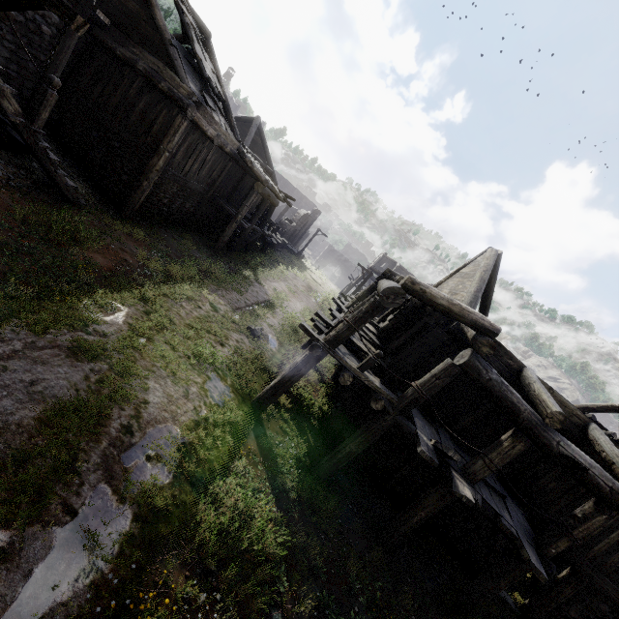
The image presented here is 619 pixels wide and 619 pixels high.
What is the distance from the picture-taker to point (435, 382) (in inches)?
289

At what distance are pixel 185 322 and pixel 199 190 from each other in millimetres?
9696

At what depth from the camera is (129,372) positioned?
20.1ft

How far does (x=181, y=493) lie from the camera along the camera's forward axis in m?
5.00

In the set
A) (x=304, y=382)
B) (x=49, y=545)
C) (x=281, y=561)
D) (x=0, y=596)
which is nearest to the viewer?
(x=0, y=596)

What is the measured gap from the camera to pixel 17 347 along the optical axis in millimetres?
4965

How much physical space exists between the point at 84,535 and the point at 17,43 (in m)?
12.0

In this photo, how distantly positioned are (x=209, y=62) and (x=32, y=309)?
13701mm

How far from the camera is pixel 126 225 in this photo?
38.8 feet

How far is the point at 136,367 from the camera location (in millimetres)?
6438

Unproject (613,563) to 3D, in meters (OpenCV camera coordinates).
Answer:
(8.81, 7.35, 8.96)

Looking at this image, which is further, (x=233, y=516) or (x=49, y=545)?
(x=233, y=516)

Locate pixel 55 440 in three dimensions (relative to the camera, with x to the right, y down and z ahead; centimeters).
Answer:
(-341, 176, 416)

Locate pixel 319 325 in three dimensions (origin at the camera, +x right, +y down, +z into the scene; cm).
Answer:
(32, 50, 960)

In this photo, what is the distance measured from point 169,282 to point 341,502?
8422 millimetres

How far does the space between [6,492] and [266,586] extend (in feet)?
12.9

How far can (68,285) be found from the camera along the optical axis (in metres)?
7.08

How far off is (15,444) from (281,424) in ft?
19.7

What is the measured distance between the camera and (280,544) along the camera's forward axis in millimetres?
5812

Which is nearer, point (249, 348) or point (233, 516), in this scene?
point (233, 516)

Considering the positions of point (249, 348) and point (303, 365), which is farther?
point (249, 348)

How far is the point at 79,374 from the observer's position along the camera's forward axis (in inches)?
212

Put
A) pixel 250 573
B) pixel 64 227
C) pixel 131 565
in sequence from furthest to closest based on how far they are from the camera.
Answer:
pixel 64 227
pixel 250 573
pixel 131 565
